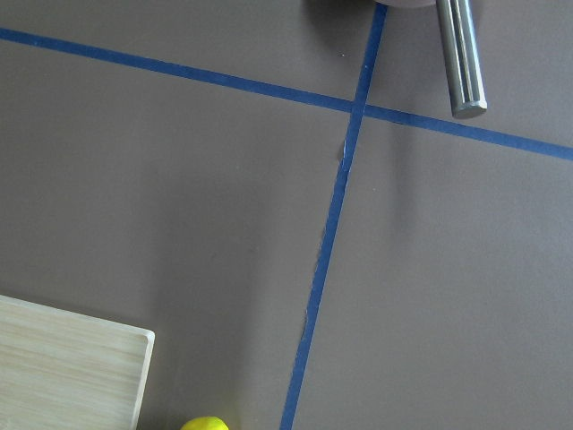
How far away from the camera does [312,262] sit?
0.354m

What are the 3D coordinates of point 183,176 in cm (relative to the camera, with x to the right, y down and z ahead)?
(-9.0, -3.2, 35.9)

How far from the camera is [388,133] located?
0.352 metres

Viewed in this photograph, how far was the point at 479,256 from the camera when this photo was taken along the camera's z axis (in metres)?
0.348

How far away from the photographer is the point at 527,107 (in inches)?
13.68

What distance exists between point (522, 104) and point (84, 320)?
0.413m

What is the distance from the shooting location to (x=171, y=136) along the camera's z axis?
360mm

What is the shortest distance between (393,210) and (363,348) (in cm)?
11.9

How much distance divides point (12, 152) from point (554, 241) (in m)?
0.474

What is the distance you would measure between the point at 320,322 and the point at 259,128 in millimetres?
175

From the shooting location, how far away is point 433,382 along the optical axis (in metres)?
0.349

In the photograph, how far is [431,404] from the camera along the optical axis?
34.9 centimetres

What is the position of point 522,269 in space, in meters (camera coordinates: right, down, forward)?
(0.197, 0.047, 0.347)

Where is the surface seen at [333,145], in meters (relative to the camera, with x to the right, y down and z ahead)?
(0.039, -0.058, 0.354)

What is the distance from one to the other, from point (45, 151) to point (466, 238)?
373mm

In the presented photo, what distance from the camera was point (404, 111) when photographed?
13.84 inches

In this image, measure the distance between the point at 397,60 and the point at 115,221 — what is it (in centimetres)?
28.1

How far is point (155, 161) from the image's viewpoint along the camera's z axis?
0.361 metres
